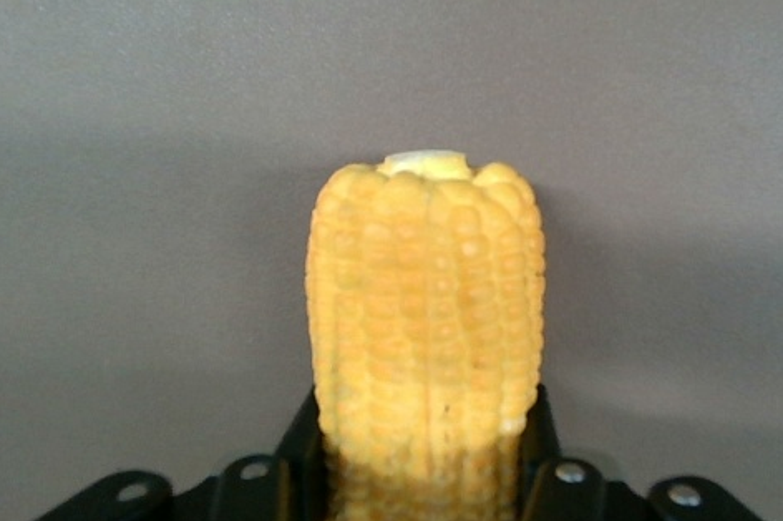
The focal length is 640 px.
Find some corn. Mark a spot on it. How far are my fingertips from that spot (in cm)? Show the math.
Where the fingertips would meet: pixel (433, 420), depth ~ 16.4 cm
Corn: pixel (425, 262), depth ~ 12.4 cm
Forward = object depth - fingertip depth = 12.4 - 16.4 = -4.0 cm
Right of the fingertips ~ 0.1 cm
Down from the fingertips ~ -4.5 cm
Distance = sqrt(forward**2 + right**2 + down**2) = sqrt((-4.0)**2 + 0.1**2 + (-4.5)**2) = 6.0 cm
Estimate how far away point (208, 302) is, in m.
0.162
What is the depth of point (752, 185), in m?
0.159
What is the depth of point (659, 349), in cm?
16.3
